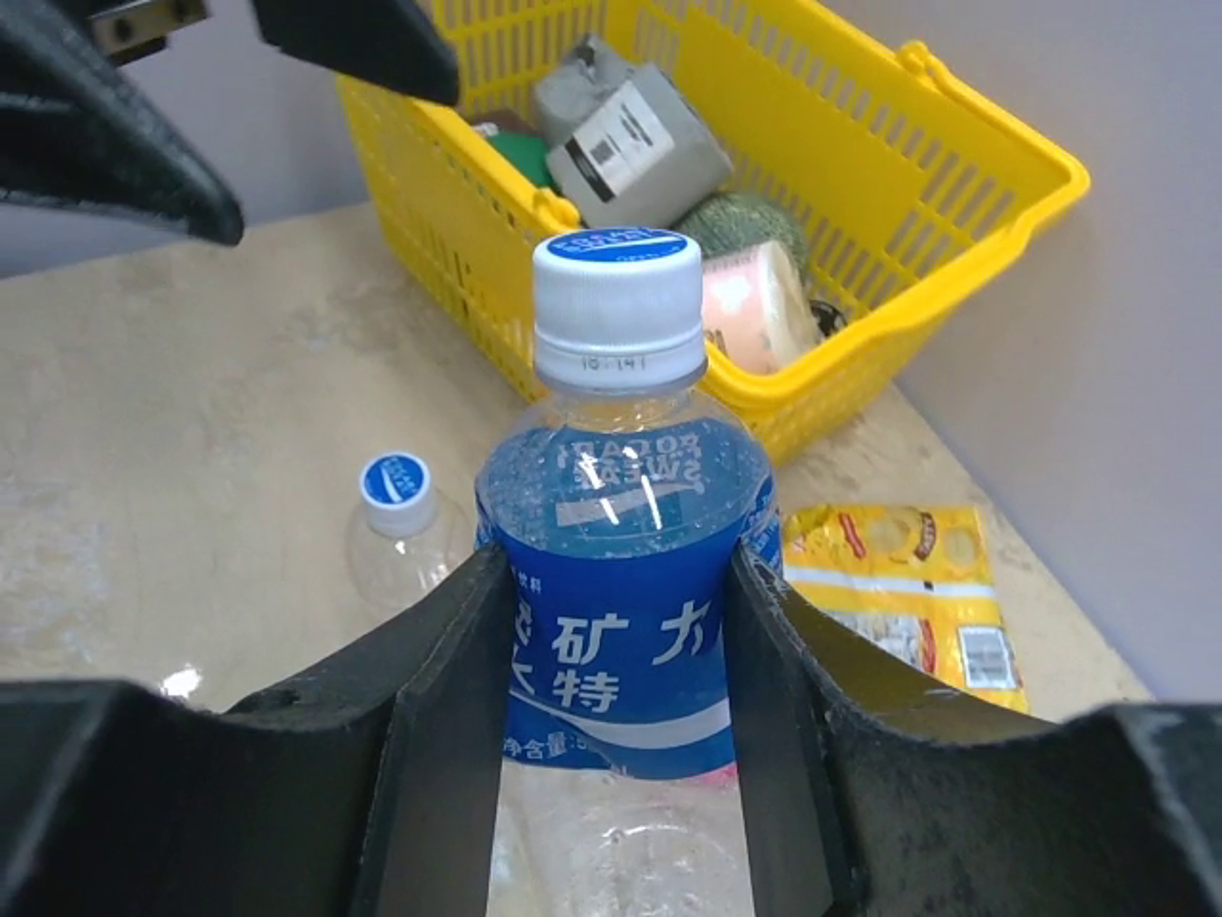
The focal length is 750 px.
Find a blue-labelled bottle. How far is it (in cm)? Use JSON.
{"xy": [625, 488], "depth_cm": 13.2}
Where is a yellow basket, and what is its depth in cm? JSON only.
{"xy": [919, 186], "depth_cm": 53.5}
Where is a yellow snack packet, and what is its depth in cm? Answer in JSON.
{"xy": [902, 574], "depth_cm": 53.3}
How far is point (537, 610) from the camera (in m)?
0.137
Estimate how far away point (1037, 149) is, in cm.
46.5
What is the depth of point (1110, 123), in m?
0.450
